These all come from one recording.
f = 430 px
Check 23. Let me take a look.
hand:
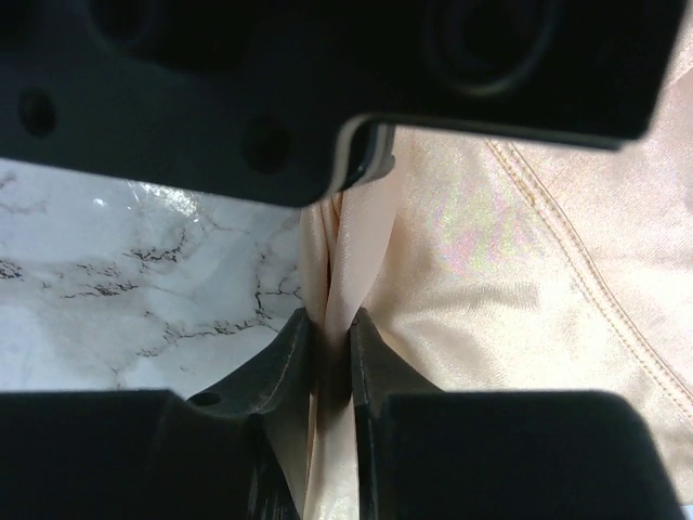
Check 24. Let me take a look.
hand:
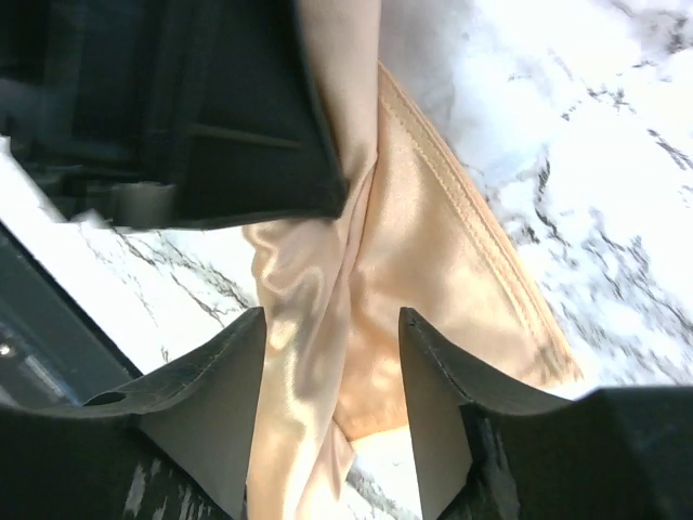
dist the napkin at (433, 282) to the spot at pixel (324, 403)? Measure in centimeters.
7.0
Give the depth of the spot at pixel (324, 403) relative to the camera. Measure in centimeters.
18.3
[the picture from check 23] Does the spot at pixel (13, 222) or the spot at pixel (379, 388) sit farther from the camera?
spot at pixel (13, 222)
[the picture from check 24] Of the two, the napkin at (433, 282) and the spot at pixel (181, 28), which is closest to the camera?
spot at pixel (181, 28)
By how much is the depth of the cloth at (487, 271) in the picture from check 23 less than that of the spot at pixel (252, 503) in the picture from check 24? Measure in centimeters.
4.4
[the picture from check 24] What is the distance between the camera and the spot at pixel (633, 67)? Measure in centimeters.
12.5
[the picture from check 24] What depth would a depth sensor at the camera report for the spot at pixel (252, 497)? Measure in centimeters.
19.7
